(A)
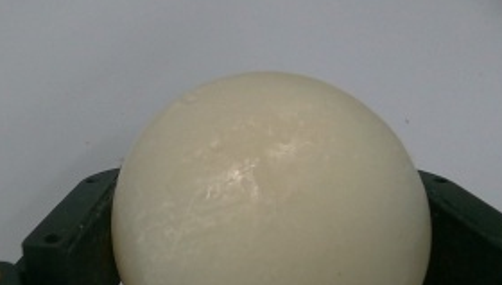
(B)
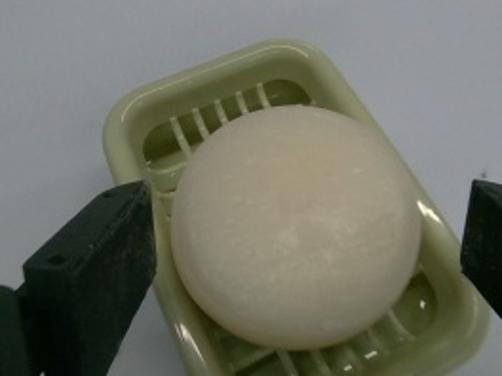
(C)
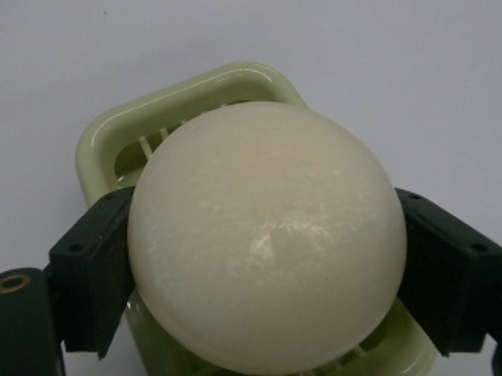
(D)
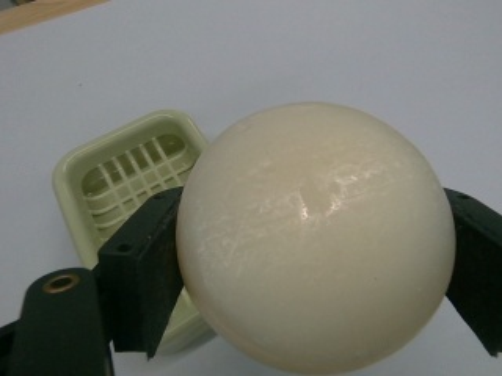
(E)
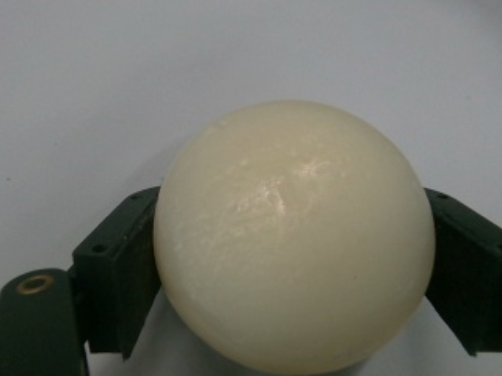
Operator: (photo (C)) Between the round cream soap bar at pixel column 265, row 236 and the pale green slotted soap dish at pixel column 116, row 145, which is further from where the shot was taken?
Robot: the pale green slotted soap dish
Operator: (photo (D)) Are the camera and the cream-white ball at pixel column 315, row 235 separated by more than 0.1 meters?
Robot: no
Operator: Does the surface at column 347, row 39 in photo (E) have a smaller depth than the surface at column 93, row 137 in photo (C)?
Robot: no
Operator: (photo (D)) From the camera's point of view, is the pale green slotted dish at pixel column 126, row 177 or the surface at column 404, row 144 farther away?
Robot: the pale green slotted dish at pixel column 126, row 177
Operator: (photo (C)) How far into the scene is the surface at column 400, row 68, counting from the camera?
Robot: 0.177 meters
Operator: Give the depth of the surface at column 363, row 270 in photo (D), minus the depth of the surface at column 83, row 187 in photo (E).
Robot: -0.047 meters
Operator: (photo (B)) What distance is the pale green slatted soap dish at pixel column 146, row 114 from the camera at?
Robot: 0.143 meters
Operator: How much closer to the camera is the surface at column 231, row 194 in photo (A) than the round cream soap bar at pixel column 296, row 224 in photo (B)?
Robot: 0.033 meters
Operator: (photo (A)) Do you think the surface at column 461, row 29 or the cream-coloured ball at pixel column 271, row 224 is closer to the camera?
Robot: the cream-coloured ball at pixel column 271, row 224
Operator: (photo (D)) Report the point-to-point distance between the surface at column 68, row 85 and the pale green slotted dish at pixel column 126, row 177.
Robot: 0.114 meters
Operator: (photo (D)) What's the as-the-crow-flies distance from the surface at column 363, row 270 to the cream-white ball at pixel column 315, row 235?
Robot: 0.011 meters
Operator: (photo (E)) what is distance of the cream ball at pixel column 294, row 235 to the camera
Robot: 0.065 meters
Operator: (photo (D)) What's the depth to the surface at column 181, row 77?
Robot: 0.264 meters
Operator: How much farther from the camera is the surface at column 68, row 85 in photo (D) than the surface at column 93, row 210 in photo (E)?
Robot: 0.157 meters
